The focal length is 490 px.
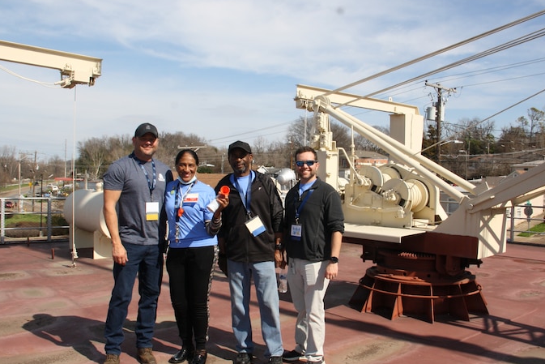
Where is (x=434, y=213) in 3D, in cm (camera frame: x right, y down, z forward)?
(266, 52, 795)

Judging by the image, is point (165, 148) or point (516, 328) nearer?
point (516, 328)

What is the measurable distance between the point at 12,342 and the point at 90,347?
35.0 inches

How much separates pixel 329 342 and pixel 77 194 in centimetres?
822

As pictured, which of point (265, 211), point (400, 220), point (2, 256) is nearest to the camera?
point (265, 211)

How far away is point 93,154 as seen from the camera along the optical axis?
67.7 metres

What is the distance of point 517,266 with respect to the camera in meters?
10.5

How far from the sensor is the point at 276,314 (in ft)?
14.9

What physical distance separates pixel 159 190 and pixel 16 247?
927 centimetres

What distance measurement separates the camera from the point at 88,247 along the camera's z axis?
39.4 ft

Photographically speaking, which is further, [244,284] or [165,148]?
[165,148]

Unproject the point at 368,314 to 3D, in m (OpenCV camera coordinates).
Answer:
(1.31, 1.82, 6.66)

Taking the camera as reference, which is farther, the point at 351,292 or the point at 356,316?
the point at 351,292

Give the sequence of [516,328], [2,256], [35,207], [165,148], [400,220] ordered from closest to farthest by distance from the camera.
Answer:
[516,328], [400,220], [2,256], [35,207], [165,148]

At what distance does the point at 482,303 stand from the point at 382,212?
192 cm

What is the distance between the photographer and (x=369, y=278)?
703 cm

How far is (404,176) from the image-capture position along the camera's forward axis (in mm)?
8102

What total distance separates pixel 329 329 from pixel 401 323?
102 cm

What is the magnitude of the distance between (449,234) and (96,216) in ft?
23.5

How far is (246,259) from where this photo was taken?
4.45 m

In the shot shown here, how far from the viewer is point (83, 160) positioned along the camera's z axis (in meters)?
69.7

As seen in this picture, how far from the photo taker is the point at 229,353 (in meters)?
5.01

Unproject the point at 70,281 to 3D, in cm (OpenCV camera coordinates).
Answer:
(-347, 172, 842)
